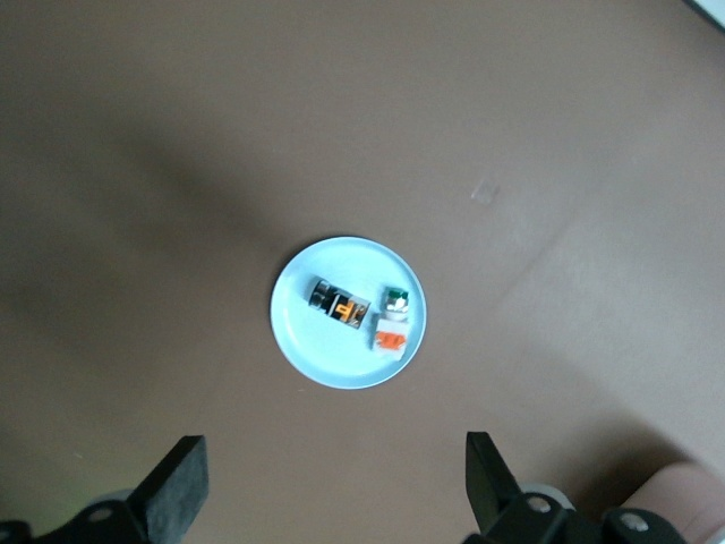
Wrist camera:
Where is the switch located with respect to the camera? Answer as x, y, z in cm, with axes x right, y down, z forward.
=> (-3.1, 3.2, 50.0)
